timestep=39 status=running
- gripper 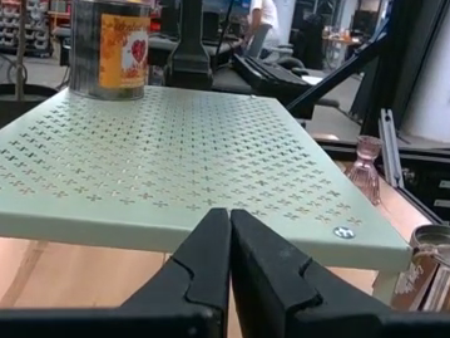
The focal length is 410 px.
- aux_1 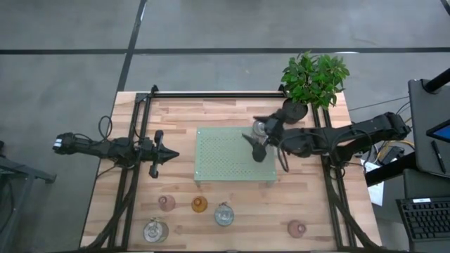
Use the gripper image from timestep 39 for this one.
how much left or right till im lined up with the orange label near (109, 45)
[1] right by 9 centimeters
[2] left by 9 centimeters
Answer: [2] left by 9 centimeters
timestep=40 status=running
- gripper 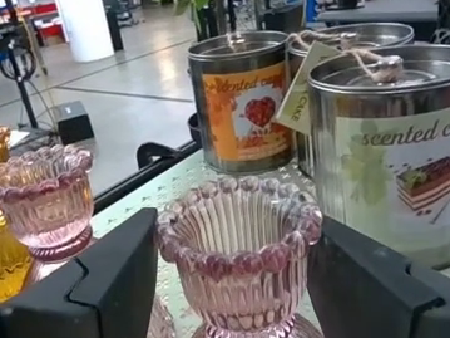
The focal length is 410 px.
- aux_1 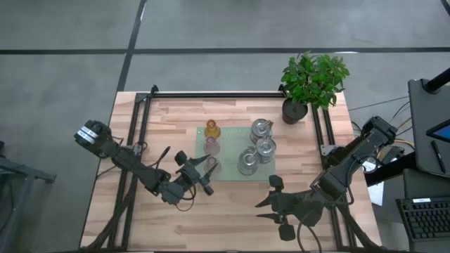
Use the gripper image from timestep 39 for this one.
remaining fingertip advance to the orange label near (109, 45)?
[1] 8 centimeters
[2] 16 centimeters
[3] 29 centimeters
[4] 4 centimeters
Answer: [3] 29 centimeters
